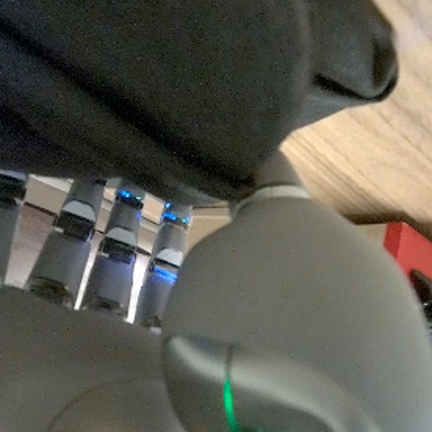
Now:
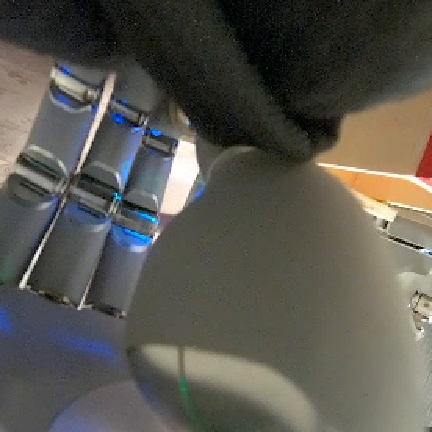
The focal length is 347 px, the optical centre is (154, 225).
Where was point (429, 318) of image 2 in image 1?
out of view
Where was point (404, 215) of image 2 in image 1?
hidden
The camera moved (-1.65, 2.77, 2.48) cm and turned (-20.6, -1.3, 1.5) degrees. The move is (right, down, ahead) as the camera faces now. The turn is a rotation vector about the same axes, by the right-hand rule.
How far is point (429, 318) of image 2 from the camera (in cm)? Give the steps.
In image 1: out of view, so can't triangulate
Depth by eye ≈ 32.6 cm
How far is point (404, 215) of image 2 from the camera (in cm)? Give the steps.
In image 1: hidden, so can't triangulate
Depth by eye ≈ 33.7 cm
